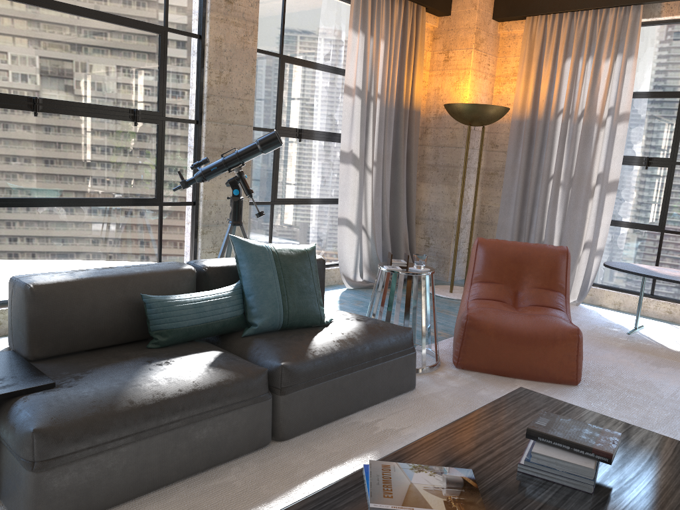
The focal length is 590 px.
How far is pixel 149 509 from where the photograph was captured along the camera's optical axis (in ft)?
6.72

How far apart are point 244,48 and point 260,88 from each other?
0.37 metres

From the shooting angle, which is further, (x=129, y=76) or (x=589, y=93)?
(x=589, y=93)

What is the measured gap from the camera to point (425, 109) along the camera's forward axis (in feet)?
21.2

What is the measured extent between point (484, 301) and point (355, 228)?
1935 mm

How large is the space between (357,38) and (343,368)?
352cm

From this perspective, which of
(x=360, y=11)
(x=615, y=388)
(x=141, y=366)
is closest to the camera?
(x=141, y=366)

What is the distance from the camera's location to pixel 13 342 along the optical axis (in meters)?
2.37

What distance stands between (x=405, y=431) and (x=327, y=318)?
0.72m

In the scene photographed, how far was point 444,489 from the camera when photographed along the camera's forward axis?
1697mm

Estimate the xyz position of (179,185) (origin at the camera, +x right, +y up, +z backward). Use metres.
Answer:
(-1.11, 0.48, -4.07)

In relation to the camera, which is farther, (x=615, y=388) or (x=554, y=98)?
(x=554, y=98)

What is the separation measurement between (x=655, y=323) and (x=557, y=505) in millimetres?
4183

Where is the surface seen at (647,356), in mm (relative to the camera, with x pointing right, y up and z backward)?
(2198, -730, -4215)

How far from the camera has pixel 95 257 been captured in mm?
4106

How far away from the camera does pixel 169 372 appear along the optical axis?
2.29 meters

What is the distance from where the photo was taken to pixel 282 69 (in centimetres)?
502

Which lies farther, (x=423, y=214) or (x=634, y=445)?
(x=423, y=214)

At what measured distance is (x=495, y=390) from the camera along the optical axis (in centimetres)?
339

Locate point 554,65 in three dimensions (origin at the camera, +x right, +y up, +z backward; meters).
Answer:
(2.14, 1.89, -5.88)

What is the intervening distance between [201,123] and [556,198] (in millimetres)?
3484

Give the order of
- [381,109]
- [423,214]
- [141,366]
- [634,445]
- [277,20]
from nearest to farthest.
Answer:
1. [634,445]
2. [141,366]
3. [277,20]
4. [381,109]
5. [423,214]

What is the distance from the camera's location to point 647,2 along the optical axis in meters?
5.20
